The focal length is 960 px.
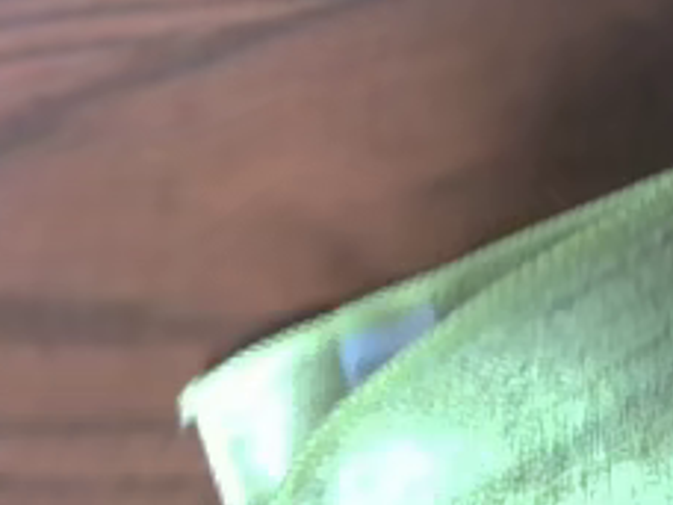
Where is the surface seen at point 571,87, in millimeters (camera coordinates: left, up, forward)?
(-45, 32, 183)

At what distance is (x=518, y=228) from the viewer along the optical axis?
0.186 metres

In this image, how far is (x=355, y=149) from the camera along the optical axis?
0.205 m

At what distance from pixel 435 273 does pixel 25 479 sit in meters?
0.111

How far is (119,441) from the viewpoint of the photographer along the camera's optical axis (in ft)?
0.745

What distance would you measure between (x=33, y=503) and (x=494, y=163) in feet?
0.432

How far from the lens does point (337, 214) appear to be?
0.206 m

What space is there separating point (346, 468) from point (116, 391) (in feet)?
0.269

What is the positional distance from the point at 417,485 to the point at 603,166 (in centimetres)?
7.0

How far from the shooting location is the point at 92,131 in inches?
9.31

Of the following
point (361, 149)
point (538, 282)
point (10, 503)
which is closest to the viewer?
point (538, 282)

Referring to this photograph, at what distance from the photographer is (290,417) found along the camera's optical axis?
199 mm

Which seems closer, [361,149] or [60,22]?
[361,149]

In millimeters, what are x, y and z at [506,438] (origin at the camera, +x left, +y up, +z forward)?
(-27, -30, 151)

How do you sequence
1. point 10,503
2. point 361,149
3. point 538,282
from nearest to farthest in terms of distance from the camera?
point 538,282, point 361,149, point 10,503

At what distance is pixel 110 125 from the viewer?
23.4 centimetres

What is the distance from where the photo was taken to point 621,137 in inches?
6.99

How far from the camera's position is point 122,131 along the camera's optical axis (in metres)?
0.233

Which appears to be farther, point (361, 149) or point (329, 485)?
point (361, 149)

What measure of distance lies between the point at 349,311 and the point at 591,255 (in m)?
0.062

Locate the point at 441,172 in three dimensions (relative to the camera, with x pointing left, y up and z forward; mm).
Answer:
(-21, 16, 195)

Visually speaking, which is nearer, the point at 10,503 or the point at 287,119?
the point at 287,119

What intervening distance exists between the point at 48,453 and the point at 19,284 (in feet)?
0.128
